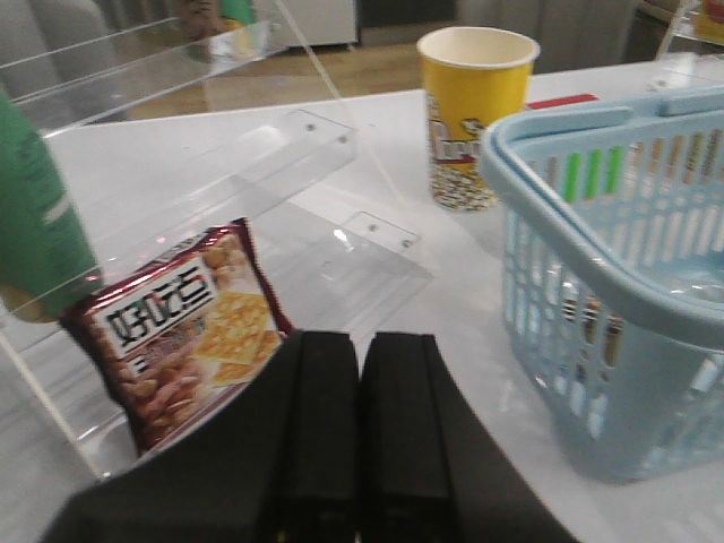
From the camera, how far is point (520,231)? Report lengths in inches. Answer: 15 inches
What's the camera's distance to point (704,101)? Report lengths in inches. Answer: 18 inches
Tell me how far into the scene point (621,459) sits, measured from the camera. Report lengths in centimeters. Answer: 36 centimeters
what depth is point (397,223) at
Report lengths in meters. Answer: 0.63 meters
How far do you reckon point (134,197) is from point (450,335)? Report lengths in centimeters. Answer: 44 centimeters
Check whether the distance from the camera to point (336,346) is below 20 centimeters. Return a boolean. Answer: true
